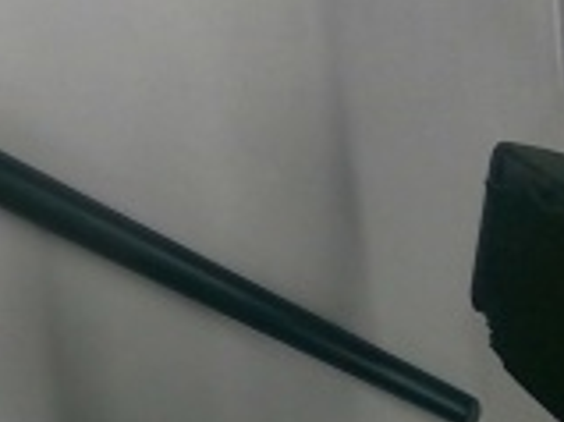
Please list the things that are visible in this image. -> A dark rod, a dark blocky object, a grey surface
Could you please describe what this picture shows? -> The picture shows a dark, blue-green tapered rod lying diagonally across a softly shaded grey background, with a dark, blocky object partly visible at the right edge.
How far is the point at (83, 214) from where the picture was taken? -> Approximately 4.6in.
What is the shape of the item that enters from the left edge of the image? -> It is long, straight and slender, tapering towards its lower right end.
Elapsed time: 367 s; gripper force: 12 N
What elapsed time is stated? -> 367 s
